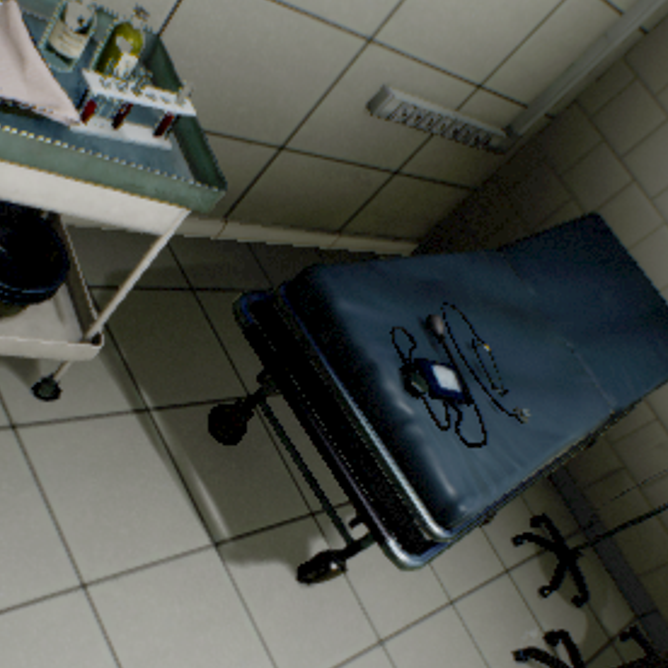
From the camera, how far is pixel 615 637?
3.67 m

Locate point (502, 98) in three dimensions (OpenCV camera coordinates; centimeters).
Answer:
(70, -98, 377)

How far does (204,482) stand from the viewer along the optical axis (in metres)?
2.45

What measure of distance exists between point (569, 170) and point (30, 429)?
10.0 feet

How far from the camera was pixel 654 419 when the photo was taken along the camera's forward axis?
12.9ft

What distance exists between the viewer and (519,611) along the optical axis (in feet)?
10.7

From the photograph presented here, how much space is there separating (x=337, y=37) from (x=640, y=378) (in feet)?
5.35

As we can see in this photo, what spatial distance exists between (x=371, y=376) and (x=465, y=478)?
33 cm

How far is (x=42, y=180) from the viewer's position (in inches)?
61.2

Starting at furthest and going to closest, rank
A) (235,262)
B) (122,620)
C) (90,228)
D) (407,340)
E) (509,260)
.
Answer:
1. (235,262)
2. (509,260)
3. (90,228)
4. (407,340)
5. (122,620)

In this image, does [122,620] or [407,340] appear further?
[407,340]

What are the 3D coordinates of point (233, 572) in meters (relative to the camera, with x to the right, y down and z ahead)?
(-0.31, 0.75, 2.30)

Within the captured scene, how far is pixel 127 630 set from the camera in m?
1.91

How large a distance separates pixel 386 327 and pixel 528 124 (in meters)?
2.26

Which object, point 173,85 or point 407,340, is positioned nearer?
point 173,85

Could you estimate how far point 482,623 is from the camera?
9.91 feet

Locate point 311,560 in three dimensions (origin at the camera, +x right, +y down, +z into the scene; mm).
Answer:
(-77, 733, 2404)

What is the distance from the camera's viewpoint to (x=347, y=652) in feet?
7.93

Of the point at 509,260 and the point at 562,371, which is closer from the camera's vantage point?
the point at 562,371

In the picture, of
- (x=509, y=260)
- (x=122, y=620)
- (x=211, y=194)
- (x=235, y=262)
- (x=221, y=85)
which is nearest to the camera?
(x=211, y=194)

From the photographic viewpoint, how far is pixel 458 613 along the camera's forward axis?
295 centimetres

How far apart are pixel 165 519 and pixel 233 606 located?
33 cm

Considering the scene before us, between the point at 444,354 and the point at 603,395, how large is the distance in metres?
0.96
